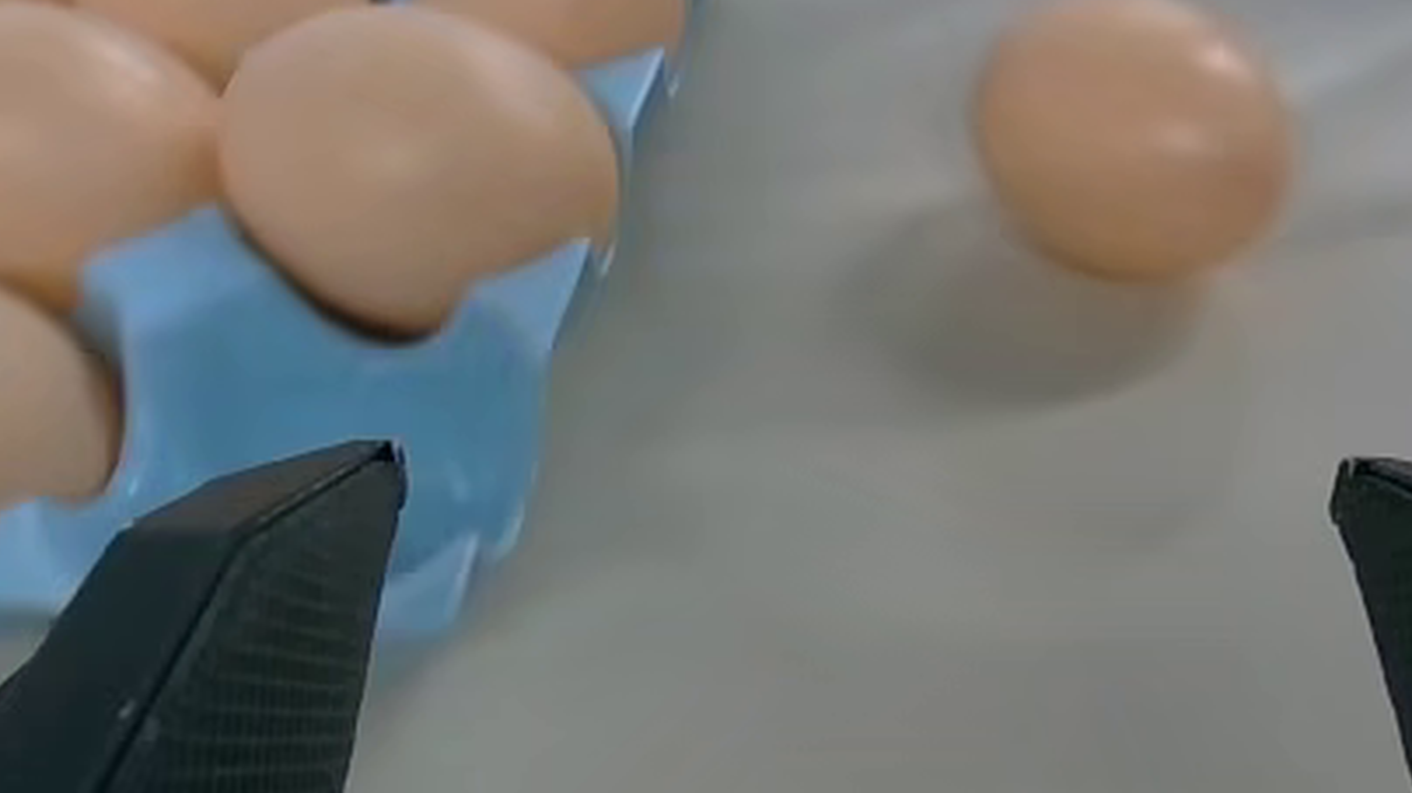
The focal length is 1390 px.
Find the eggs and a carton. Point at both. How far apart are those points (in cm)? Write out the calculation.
Eggs: at (1130, 134), depth ≈ 16.7 cm
Carton: at (305, 386), depth ≈ 14.7 cm
Offset in the image plane ≈ 9.8 cm
Depth offset = 16.7 - 14.7 = 2.0 cm
Total distance = √(offset in the image plane² + depth offset²) = √(9.8² + 2.0²) = 10.0 cm
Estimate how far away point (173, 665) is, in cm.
6.5
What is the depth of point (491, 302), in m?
0.14
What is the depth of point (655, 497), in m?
0.16
